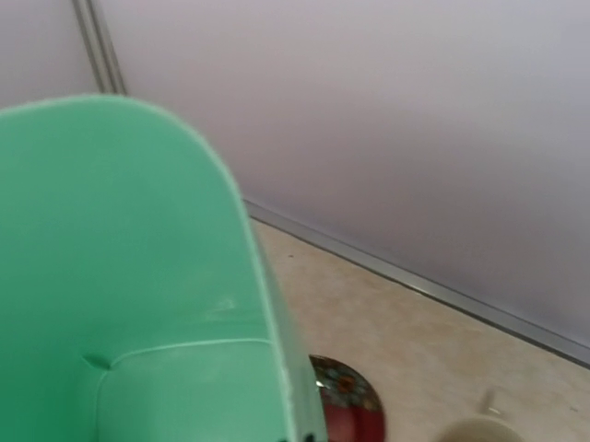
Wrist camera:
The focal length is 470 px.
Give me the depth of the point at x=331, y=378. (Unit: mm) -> Its depth is about 492 mm.
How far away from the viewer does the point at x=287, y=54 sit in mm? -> 503 mm or so.
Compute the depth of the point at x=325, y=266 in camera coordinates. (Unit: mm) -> 617 mm or so.
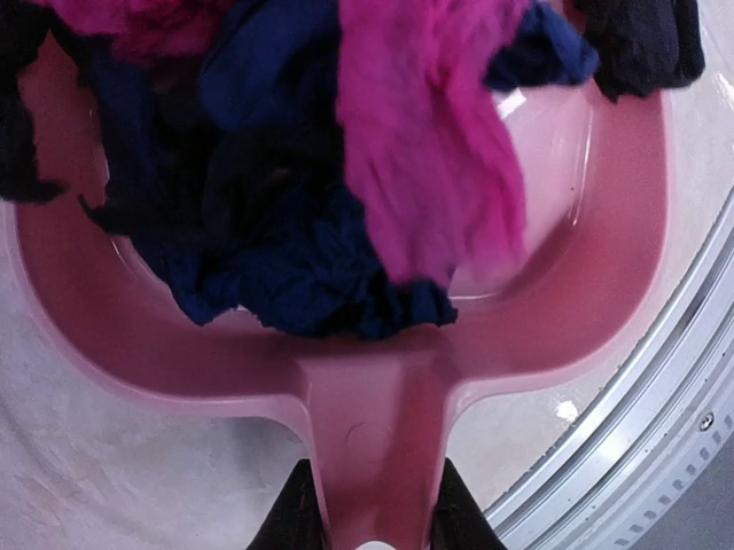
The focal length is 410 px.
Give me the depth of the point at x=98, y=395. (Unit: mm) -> Its depth is about 95 mm.
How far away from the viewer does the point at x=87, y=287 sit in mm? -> 71 mm or so.
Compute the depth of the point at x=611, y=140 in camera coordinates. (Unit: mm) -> 85 mm or so.
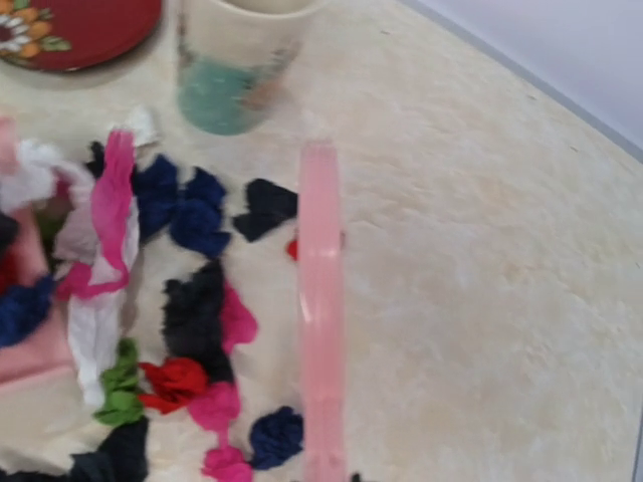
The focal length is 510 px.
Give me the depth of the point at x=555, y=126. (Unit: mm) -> Its depth is about 519 mm.
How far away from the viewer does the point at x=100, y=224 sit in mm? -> 281 mm or so.
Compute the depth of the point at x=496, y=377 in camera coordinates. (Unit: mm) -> 383 mm or so.
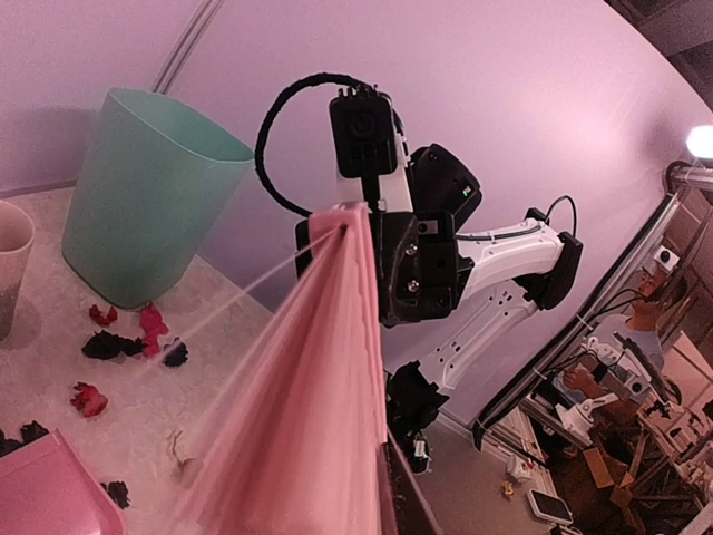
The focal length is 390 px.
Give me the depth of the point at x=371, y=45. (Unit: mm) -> Its depth is about 668 mm.
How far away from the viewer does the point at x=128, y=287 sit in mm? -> 482 mm or so.
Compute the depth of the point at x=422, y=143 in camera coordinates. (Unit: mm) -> 707 mm or so.
